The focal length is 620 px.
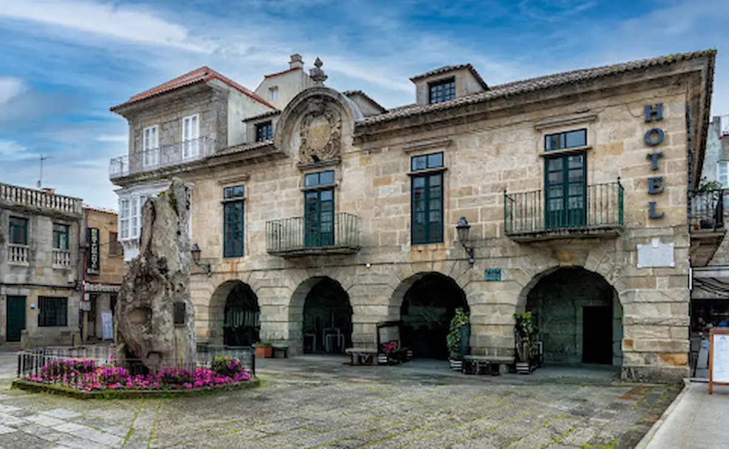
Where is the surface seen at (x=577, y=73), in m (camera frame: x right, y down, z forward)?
(5.80, -4.13, 16.84)

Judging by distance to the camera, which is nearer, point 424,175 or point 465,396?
point 465,396

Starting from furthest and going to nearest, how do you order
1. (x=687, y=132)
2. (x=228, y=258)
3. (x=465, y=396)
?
1. (x=228, y=258)
2. (x=687, y=132)
3. (x=465, y=396)

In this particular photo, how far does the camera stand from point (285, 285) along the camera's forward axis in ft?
64.0

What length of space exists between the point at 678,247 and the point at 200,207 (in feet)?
49.7

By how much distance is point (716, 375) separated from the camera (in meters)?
11.3

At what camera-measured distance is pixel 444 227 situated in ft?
54.7

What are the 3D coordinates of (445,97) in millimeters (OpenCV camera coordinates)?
(2460, -3842, 18766)

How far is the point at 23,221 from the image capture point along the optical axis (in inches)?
1035

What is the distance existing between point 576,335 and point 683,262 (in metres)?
4.94

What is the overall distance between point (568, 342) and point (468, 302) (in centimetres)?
374

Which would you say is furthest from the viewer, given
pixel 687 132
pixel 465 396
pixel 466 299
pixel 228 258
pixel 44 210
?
pixel 44 210

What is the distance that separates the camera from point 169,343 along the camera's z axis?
11500 millimetres

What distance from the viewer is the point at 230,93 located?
22656mm

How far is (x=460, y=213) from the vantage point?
1647 centimetres

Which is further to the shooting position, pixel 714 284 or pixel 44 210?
pixel 44 210

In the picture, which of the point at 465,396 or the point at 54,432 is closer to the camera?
the point at 54,432

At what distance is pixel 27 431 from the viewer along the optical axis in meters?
8.27

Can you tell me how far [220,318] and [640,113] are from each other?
48.8 ft

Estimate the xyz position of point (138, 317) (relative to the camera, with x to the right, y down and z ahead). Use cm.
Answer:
(-424, 175, 1159)

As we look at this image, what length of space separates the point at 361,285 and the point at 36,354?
8506mm

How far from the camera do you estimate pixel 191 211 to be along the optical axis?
22094mm

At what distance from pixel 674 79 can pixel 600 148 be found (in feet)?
6.96
